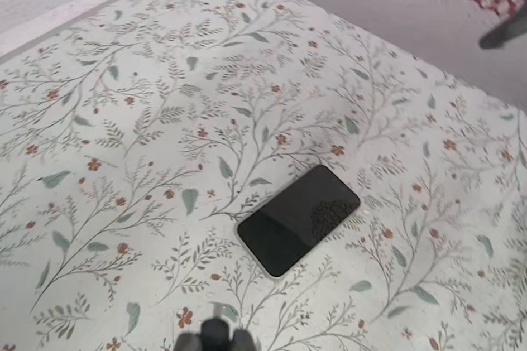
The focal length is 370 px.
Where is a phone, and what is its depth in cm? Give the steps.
Position in the image: (302, 214)
Edges: (253, 255), (343, 182)
Span in pixels = √((343 - 253)² + (255 - 182)²) = 116 px
True span ≈ 13.6 cm
Depth = focal length × true span / span in pixels = 370 × 13.6 / 116 = 43.4 cm
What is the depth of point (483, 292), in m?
0.389
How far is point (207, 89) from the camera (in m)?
0.535
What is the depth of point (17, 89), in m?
0.512
